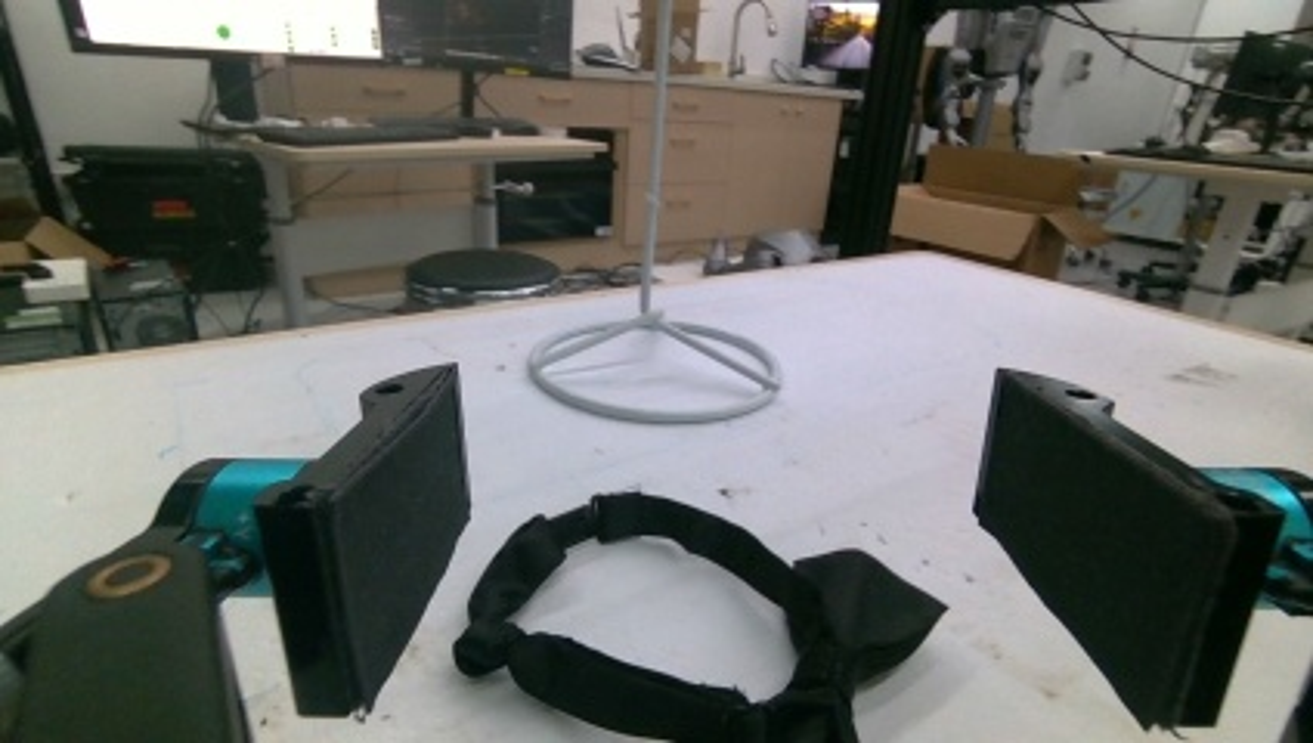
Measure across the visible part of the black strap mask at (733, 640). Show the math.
Physical size ≈ 10.9 cm
Opposite edges: (483, 573), (872, 678)
Apparent size = √((872 - 483)² + (678 - 573)²) = 403 px
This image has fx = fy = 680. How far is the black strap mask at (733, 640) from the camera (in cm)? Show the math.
Depth = focal length · physical size / apparent size = 680 · 10.9 / 403 = 18.4 cm
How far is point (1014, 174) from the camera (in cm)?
215.6
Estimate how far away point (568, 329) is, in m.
0.41
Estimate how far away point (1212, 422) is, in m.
0.35
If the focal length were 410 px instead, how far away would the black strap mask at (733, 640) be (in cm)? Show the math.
Depth = focal length · physical size / apparent size = 410 · 10.9 / 403 = 11.1 cm
